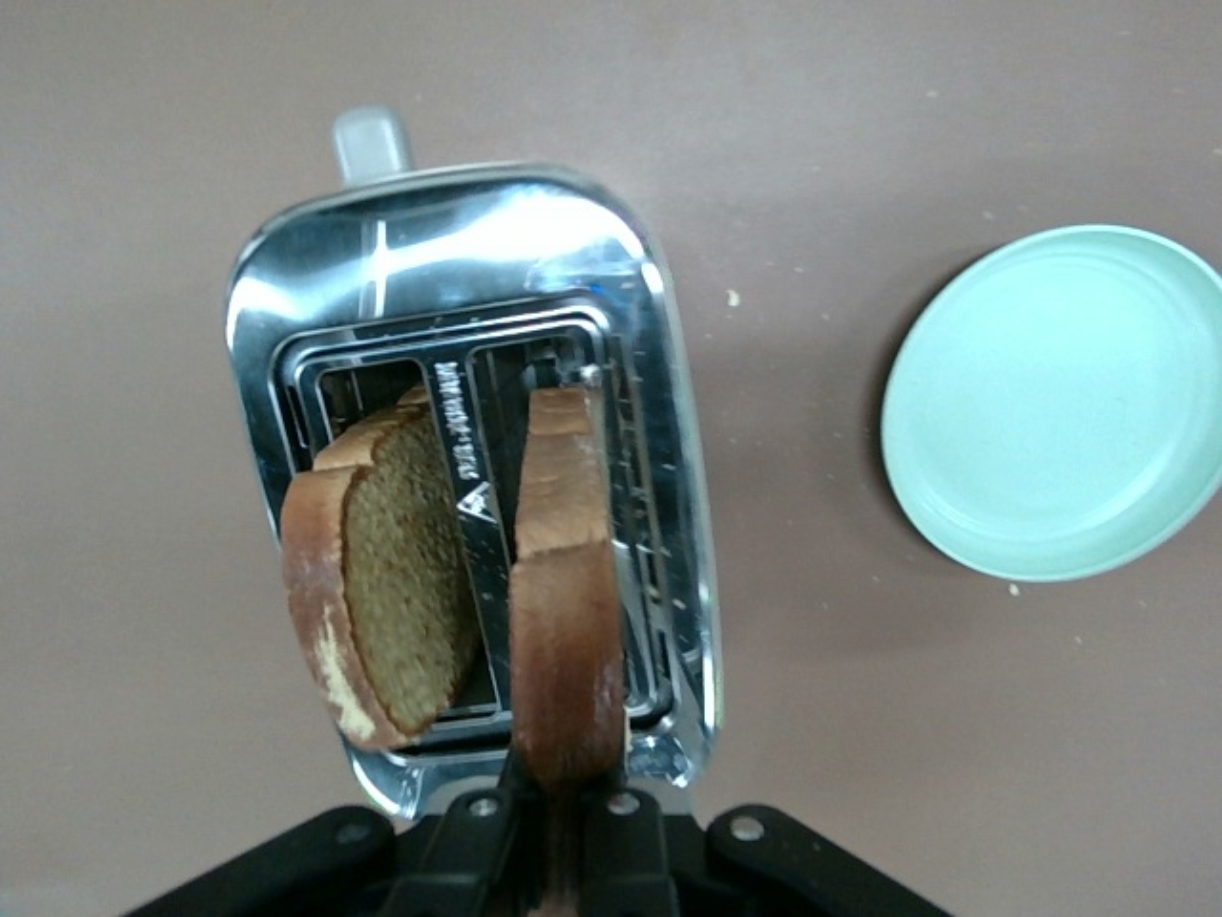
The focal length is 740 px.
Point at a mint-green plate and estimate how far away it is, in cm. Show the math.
Position in the image: (1054, 400)
Endpoints: (1052, 232), (1052, 579)
Apparent size = 579 - 232 = 347 px
True size ~ 19.8 cm
Depth = focal length * true size / apparent size = 740 * 19.8 / 347 = 42.2 cm
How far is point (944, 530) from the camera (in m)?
0.431
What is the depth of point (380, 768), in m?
0.283
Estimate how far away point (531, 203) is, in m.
0.227
